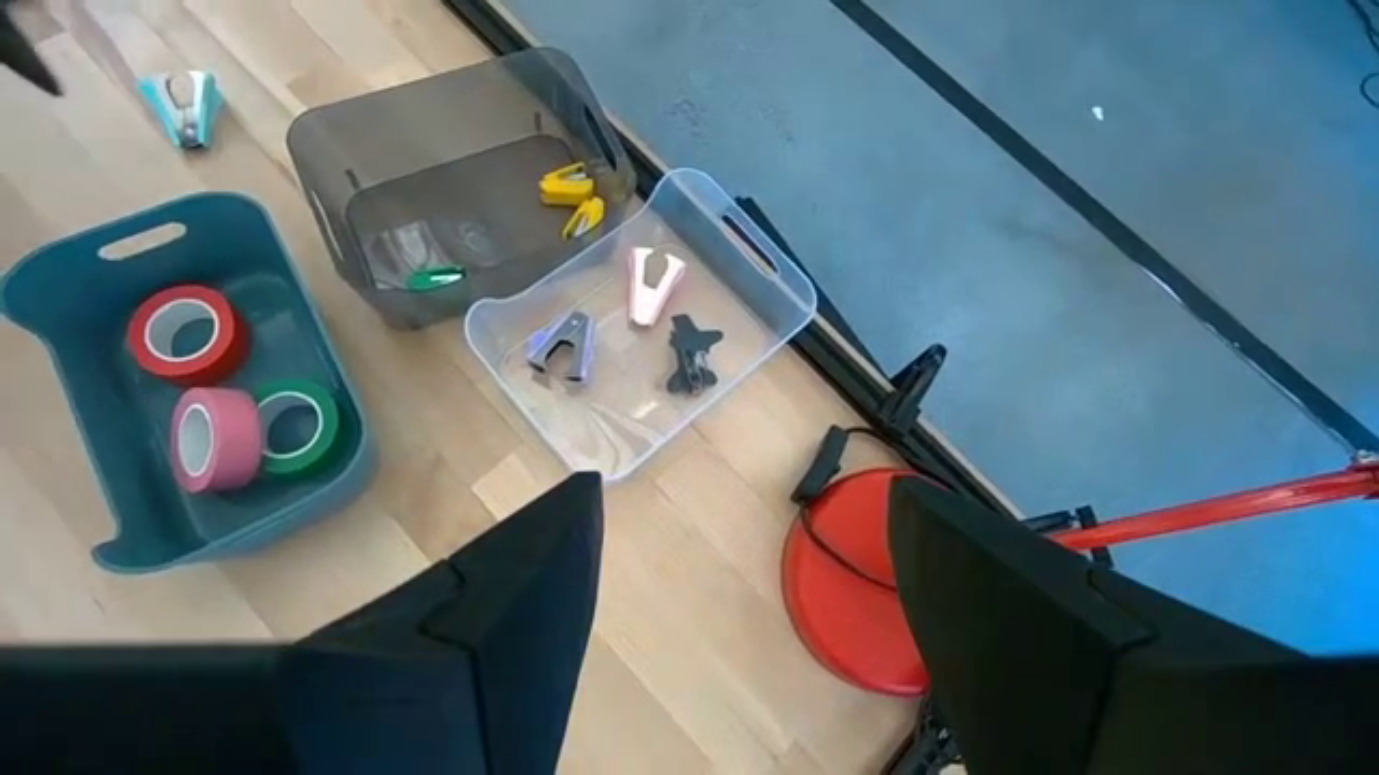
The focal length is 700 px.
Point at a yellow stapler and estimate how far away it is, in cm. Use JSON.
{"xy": [567, 184], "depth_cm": 52.8}
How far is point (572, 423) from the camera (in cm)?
48.5
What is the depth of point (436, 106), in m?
0.507
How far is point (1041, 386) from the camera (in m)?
1.552
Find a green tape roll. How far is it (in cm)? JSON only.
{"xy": [294, 395], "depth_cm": 43.8}
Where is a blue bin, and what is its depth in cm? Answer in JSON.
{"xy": [74, 293], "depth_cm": 41.0}
